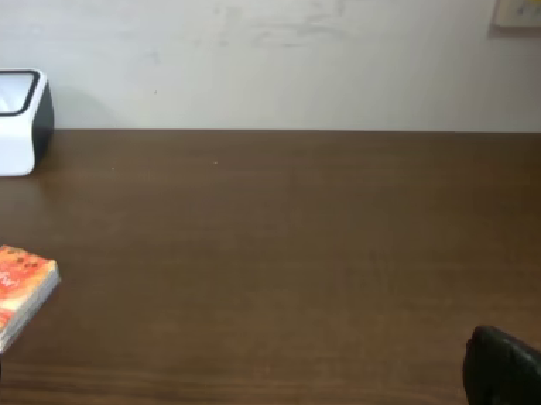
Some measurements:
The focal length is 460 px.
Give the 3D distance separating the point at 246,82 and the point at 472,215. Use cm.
31.0 centimetres
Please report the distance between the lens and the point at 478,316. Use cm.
35.2 centimetres
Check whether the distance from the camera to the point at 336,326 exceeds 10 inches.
yes
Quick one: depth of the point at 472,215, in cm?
47.4 centimetres
